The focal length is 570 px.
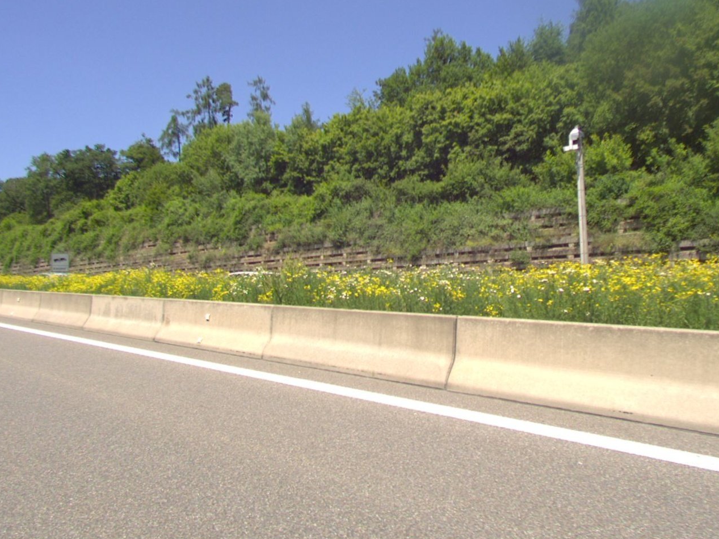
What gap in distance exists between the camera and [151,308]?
1175 cm

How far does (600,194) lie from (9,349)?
26.6 m

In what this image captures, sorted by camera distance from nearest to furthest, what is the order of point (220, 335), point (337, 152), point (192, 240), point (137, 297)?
point (220, 335)
point (137, 297)
point (337, 152)
point (192, 240)

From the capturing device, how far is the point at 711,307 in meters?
5.20

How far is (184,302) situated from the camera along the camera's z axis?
12.3 meters

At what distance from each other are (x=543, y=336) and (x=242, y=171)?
54.5m

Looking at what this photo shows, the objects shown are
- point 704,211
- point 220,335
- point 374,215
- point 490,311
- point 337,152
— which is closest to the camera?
point 490,311

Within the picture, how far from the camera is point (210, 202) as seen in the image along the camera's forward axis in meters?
54.9

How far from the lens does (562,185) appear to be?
30.7m

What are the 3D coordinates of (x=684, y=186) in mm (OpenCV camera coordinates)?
(15702, -3899, 26707)

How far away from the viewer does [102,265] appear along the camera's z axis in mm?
68719

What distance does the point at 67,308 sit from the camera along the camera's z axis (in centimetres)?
1487

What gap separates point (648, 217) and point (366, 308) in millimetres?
23716

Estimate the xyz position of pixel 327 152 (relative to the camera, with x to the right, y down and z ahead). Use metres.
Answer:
(-2.82, -10.22, 50.52)

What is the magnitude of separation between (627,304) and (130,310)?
1008cm

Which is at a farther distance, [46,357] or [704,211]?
[704,211]

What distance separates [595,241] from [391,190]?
1553cm

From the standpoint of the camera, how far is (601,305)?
6.33 meters

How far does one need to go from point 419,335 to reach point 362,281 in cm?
149

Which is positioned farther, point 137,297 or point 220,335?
point 137,297

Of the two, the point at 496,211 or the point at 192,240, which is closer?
the point at 496,211

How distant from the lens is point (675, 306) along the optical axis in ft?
17.8

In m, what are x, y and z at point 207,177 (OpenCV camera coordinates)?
(-16.50, -9.74, 62.03)
